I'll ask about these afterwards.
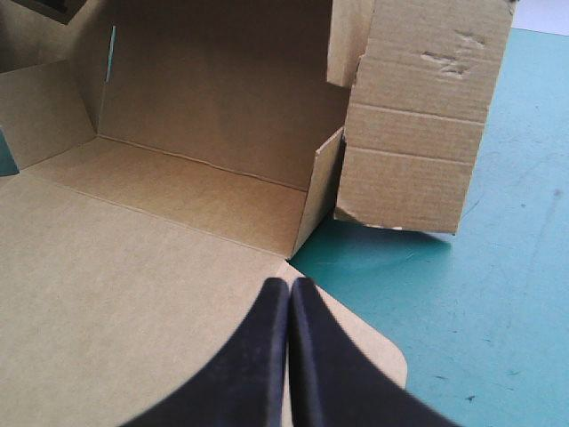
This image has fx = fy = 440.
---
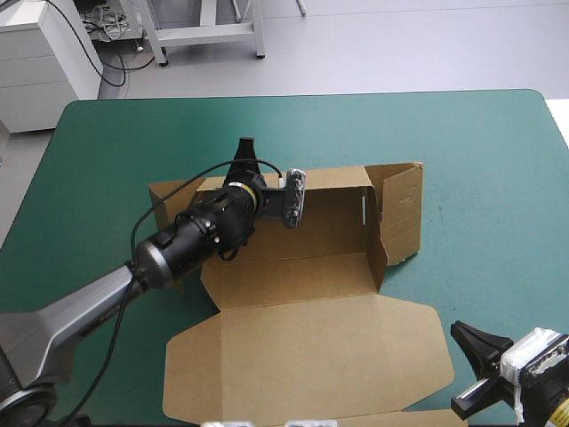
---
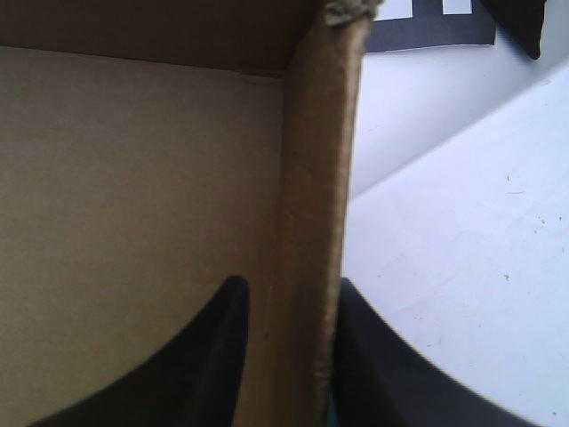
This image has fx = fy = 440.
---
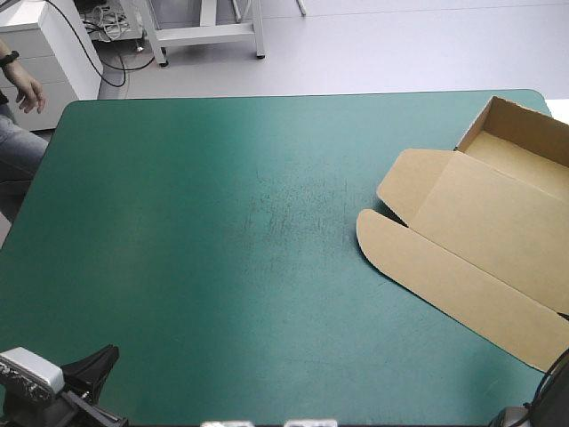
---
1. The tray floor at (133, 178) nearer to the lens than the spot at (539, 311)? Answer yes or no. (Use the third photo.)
yes
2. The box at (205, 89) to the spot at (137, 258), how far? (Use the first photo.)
It comes to 171 millimetres.
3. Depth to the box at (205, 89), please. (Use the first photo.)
It's about 414 millimetres away.
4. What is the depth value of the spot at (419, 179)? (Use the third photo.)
It's about 292 millimetres away.
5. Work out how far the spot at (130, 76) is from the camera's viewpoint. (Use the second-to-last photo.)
The camera is 177 millimetres from the spot at (130, 76).
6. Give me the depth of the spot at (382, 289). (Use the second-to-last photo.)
Close to 283 millimetres.
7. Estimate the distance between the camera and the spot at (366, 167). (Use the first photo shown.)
Roughly 312 millimetres.
